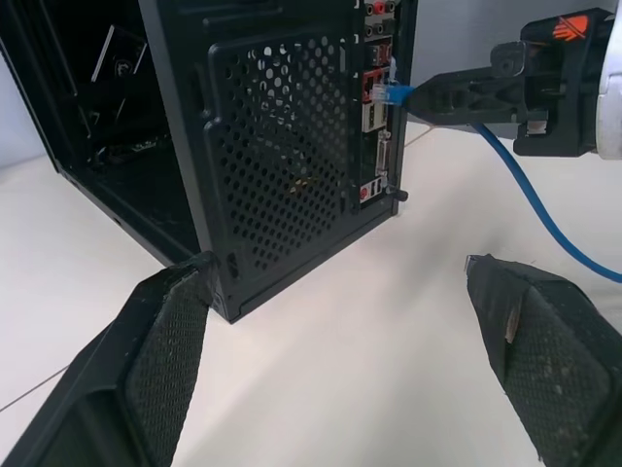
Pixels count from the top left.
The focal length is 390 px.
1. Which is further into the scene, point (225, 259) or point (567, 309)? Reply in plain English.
Ranking point (225, 259) and point (567, 309) by depth, the farther comes out as point (225, 259).
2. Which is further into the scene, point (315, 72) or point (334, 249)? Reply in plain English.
Ranking point (315, 72) and point (334, 249) by depth, the farther comes out as point (334, 249).
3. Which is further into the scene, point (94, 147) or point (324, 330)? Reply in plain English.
Ranking point (94, 147) and point (324, 330) by depth, the farther comes out as point (94, 147).
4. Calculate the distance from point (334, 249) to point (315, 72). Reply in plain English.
Measured in 3D, the distance from point (334, 249) to point (315, 72) is 0.137 m.
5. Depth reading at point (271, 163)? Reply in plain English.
The distance from the camera to point (271, 163) comes out to 0.229 m.
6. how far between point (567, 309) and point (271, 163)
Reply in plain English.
A straight line from point (567, 309) to point (271, 163) would be 0.184 m long.
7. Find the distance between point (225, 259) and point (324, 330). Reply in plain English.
Measured point to point, point (225, 259) and point (324, 330) are 0.079 m apart.
